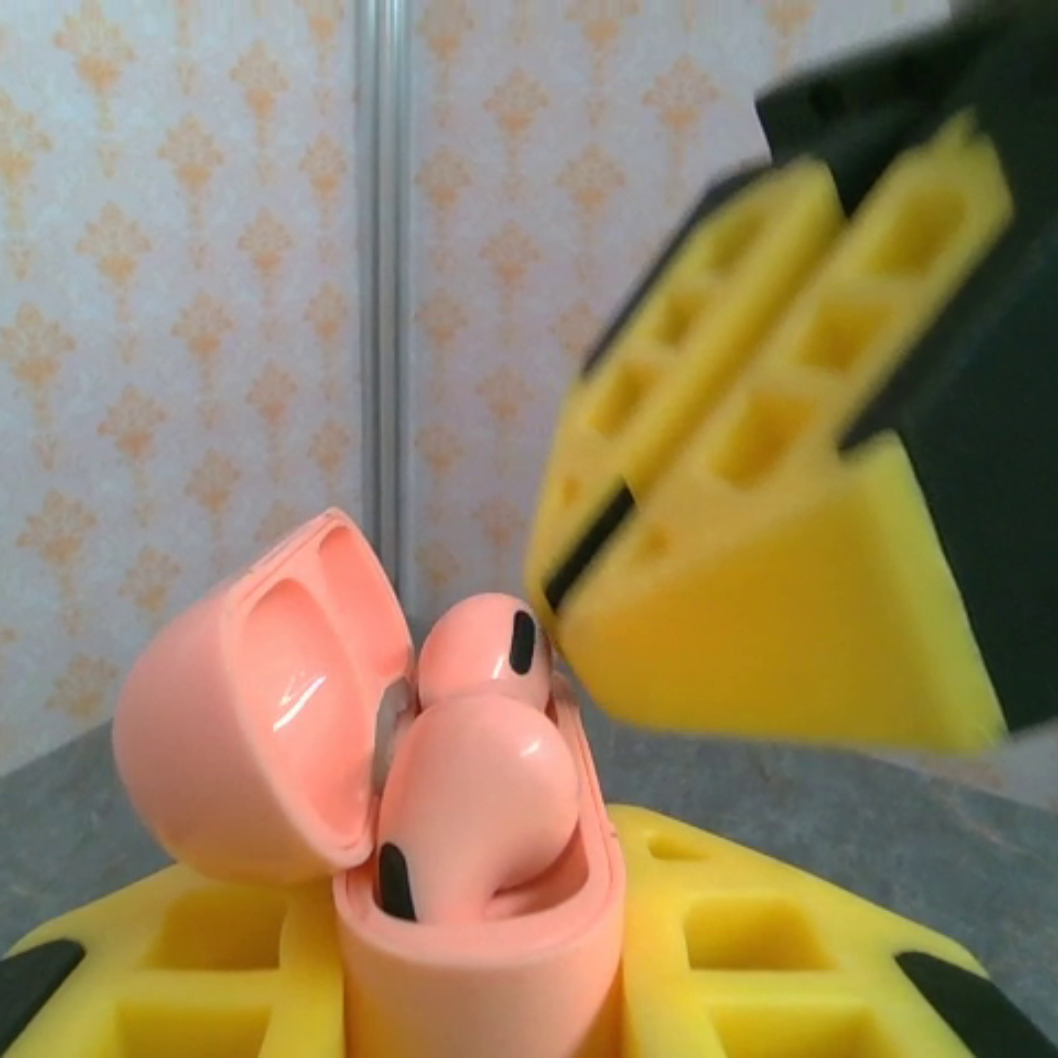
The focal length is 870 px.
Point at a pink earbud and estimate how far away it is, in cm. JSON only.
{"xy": [477, 816], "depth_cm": 6.0}
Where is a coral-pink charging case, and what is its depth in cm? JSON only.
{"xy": [247, 706], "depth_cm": 5.2}
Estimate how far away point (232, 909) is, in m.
0.069
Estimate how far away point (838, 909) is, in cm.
6.6
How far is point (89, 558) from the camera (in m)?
0.624
